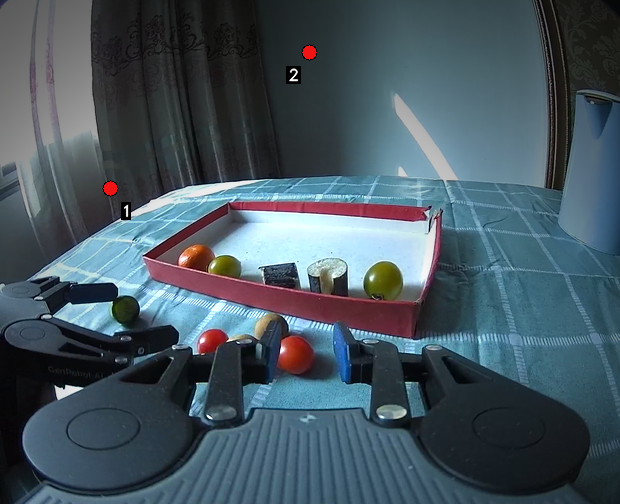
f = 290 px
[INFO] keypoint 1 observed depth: 79.6cm
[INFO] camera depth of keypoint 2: 104.6cm
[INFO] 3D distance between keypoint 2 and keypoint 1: 98.5cm
